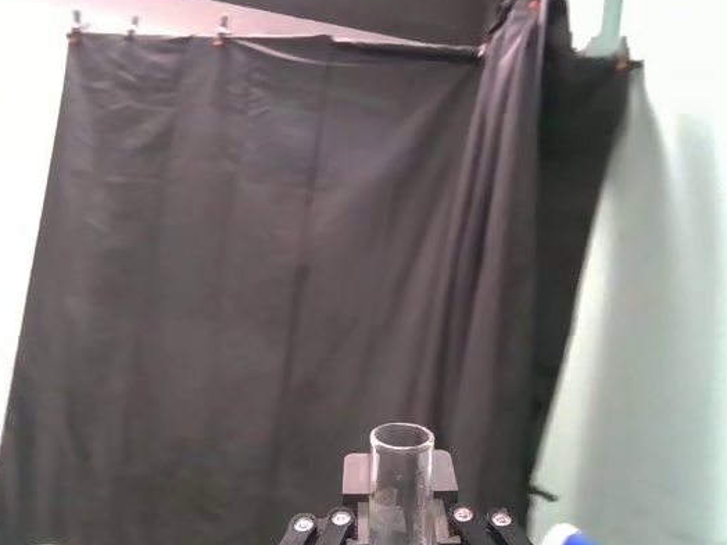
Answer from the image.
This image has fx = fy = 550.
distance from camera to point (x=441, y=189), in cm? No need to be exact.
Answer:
The depth is 129 cm.
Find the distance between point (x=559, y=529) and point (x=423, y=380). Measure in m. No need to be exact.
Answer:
Roughly 0.55 m in a straight line.
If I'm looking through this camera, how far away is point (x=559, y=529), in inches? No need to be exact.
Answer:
I'd say 21 in.
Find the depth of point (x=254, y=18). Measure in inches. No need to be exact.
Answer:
Roughly 99 in from the viewpoint.
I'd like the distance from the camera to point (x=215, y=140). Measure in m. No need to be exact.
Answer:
1.35 m.
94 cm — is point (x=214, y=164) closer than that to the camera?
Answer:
no
